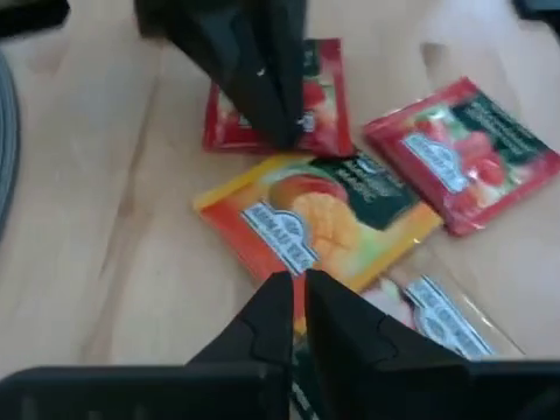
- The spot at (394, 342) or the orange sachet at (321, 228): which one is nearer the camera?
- The spot at (394, 342)
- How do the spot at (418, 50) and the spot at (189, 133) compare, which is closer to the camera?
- The spot at (189, 133)
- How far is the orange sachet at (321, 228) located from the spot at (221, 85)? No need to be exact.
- Roughly 0.07 m
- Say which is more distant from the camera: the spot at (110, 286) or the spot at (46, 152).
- The spot at (46, 152)
